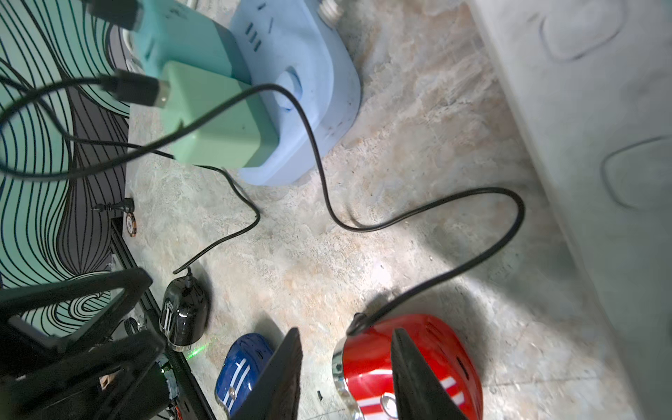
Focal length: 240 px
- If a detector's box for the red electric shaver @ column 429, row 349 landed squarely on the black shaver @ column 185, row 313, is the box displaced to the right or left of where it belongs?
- left
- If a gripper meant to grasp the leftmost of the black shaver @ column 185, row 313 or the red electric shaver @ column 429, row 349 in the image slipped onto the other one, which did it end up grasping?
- the red electric shaver
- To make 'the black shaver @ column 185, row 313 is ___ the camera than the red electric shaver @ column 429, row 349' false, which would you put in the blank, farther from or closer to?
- closer to
